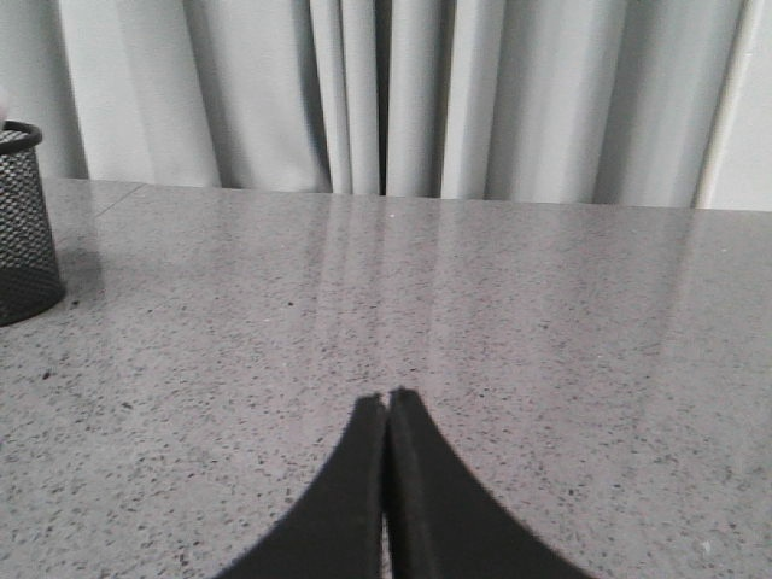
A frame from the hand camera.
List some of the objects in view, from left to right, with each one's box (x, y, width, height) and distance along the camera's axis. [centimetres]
black mesh cup: [0, 122, 64, 204]; 33.6 cm
white curtain: [0, 0, 743, 206]; 59.5 cm

